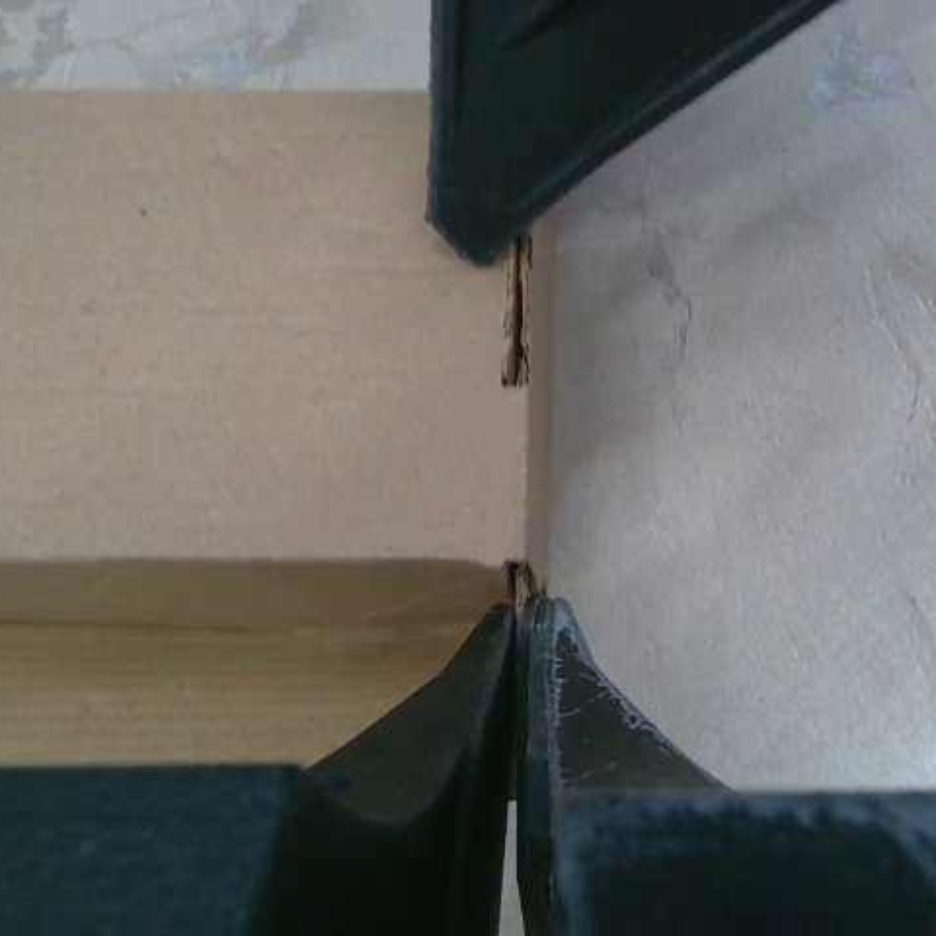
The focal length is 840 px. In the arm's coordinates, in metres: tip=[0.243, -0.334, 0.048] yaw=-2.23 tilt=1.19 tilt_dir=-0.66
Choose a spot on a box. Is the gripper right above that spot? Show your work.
Box: at (141, 408)
Where the gripper would land: (532, 611)
Error right in the picture ~ -0.065 m
Error up in the picture ~ 0.030 m
Picture right, in the arm's axes = (cos(yaw), sin(yaw)) = (cos(-2.23), sin(-2.23)) = (-0.612, -0.790)
Picture up, in the arm's axes = (-sin(yaw), cos(yaw)) = (0.790, -0.612)
Move = error right * picture right + error up * picture up = -0.065 * (-0.612, -0.790) + 0.030 * (0.790, -0.612) = (0.063, 0.033) m
Target = tip + move = (0.243, -0.334) + (0.063, 0.033) = (0.306, -0.301) m
Distance to move = sqrt(0.063**2 + 0.033**2) = 0.071 m
Lined up (within 0.02 m)? 0.071 >= 0.02, so no
